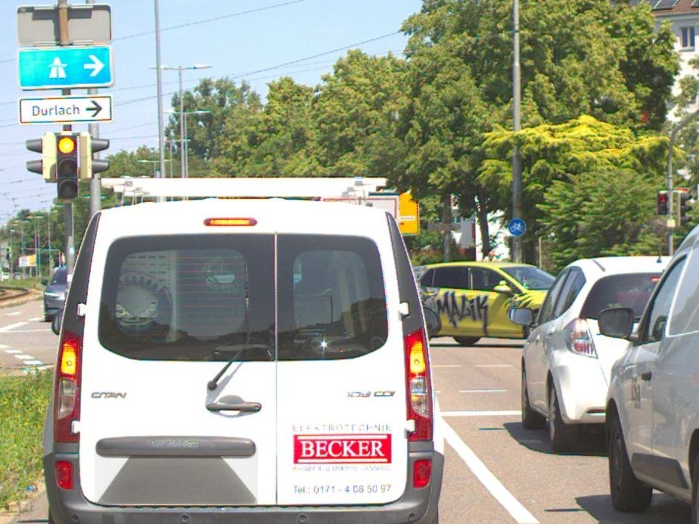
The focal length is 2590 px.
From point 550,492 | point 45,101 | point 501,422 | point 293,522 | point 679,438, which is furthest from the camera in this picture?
point 45,101

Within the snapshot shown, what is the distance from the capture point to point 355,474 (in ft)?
36.4

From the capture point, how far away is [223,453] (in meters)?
11.1

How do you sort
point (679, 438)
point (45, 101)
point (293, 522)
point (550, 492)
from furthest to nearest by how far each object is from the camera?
1. point (45, 101)
2. point (550, 492)
3. point (679, 438)
4. point (293, 522)

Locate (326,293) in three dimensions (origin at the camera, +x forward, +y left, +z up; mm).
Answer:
(11176, 98, -136)

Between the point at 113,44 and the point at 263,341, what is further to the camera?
the point at 113,44

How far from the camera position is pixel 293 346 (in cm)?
1099

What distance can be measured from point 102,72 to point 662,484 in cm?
1888

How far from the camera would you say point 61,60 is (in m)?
32.9

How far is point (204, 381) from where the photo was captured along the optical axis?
1113 cm

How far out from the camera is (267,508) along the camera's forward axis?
1108 cm

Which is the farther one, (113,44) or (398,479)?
(113,44)

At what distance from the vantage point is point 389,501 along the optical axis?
11133 mm

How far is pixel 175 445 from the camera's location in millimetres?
11075

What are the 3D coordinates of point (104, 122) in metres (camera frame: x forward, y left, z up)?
(32.94, 3.12, 1.76)

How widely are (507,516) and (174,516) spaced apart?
458 cm

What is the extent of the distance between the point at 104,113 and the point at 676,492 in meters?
18.9

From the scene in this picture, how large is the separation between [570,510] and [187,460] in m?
5.07

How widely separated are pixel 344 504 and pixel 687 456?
299 cm

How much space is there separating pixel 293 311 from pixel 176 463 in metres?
0.81

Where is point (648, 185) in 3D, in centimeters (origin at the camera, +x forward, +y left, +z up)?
(7481, -864, 220)

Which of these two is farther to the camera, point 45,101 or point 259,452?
point 45,101

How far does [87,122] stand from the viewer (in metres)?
32.9
